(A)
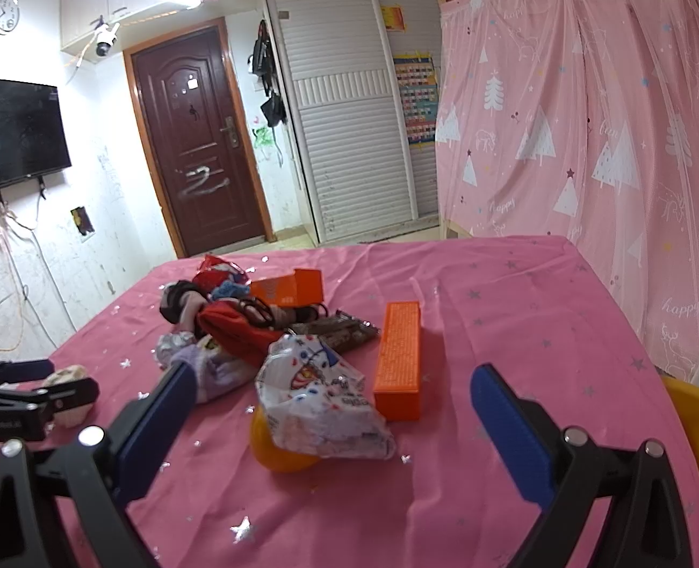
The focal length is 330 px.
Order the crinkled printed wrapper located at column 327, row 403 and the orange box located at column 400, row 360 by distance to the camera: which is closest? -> The crinkled printed wrapper
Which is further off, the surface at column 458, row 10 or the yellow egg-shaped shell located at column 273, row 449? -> The surface at column 458, row 10
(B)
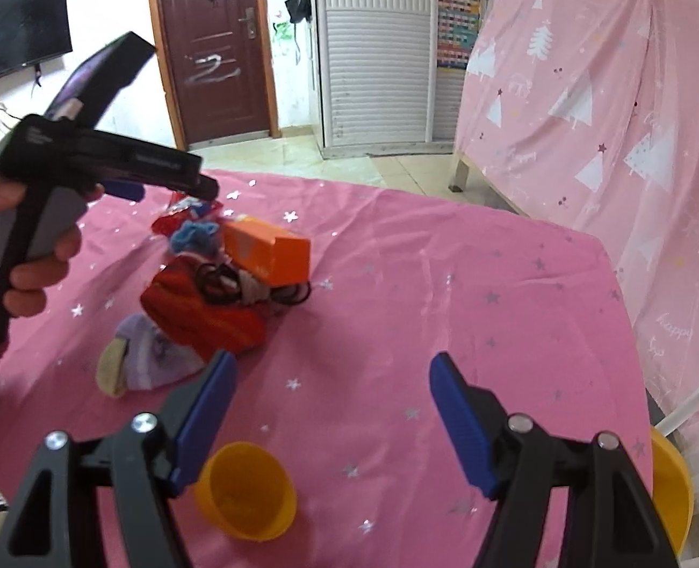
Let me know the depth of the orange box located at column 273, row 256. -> 0.17 m
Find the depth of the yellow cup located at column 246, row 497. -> 0.12 m
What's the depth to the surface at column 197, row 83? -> 2.06 m
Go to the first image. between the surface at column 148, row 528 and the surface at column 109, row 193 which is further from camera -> The surface at column 109, row 193
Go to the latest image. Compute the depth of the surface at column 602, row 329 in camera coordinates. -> 0.19 m
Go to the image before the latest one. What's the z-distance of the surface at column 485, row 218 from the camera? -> 1.47 m
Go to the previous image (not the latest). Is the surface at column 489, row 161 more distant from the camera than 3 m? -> No
